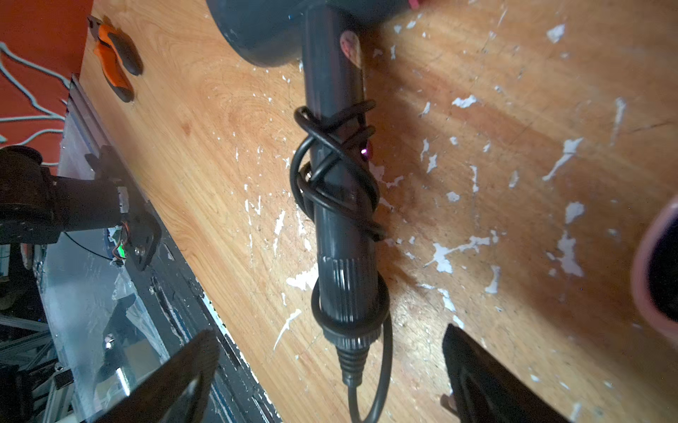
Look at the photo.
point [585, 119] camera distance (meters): 0.11
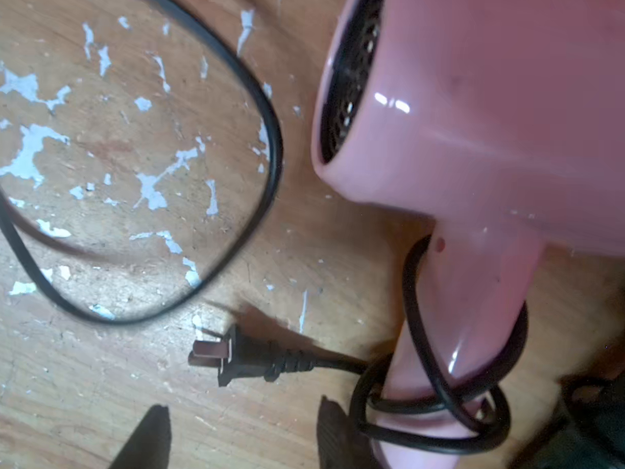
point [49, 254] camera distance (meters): 0.13
